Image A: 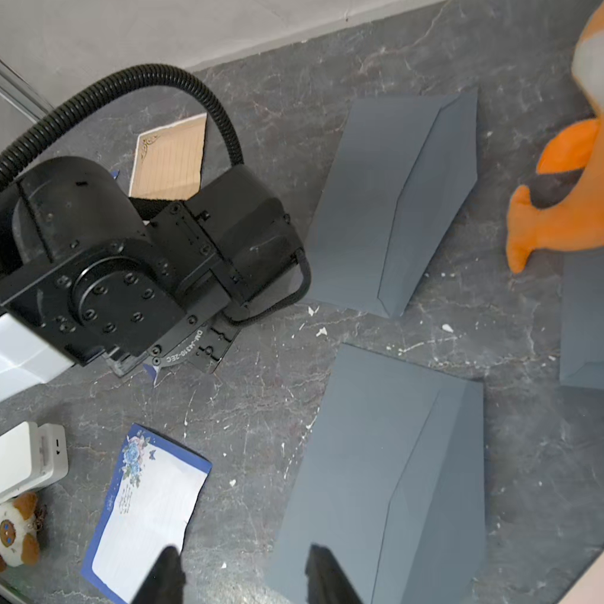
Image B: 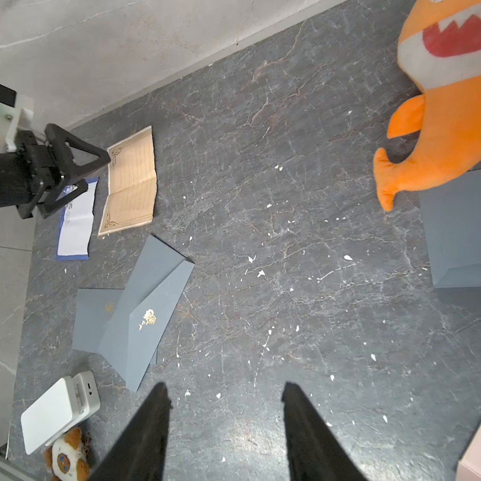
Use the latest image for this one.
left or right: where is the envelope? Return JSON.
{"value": "left"}
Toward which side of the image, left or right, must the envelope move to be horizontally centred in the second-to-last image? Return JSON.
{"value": "left"}
